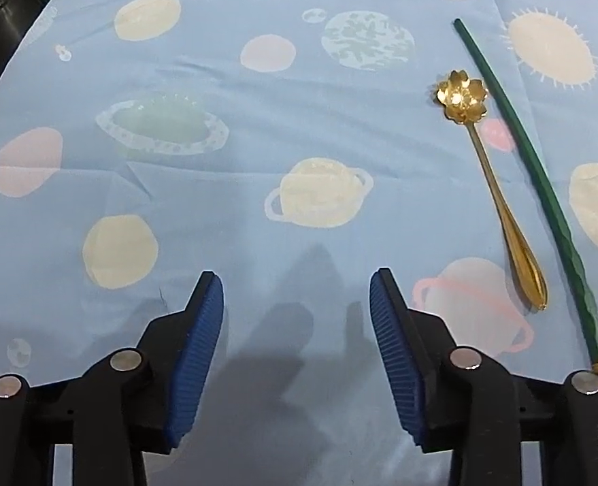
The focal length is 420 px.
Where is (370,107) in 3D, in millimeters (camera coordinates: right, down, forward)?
(35, -64, 191)

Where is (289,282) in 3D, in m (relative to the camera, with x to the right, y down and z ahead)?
(-0.004, 0.016, 0.162)

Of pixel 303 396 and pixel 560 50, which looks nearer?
pixel 303 396

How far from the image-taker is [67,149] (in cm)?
18.7

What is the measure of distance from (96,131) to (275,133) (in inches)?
3.68

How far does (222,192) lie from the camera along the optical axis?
6.95 inches

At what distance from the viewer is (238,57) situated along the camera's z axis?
205mm

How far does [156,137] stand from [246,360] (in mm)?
112

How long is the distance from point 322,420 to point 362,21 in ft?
0.673

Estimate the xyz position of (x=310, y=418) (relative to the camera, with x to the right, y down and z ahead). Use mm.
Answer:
(4, 65, 143)

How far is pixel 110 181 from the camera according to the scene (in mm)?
180

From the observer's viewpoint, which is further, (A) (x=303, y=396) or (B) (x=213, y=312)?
(A) (x=303, y=396)

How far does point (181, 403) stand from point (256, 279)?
8.7cm

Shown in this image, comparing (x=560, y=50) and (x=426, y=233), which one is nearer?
(x=426, y=233)

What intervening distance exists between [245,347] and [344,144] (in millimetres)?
98

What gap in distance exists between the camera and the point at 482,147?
0.594 ft

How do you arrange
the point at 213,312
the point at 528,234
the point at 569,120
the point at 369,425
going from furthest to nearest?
1. the point at 569,120
2. the point at 528,234
3. the point at 369,425
4. the point at 213,312

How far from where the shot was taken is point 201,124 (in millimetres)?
190

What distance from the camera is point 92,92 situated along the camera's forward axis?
7.90 inches

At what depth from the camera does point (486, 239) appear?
16.5 cm

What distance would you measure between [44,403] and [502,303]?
15.8 centimetres

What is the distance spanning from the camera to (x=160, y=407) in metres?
0.073

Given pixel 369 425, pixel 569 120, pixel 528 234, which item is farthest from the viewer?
pixel 569 120
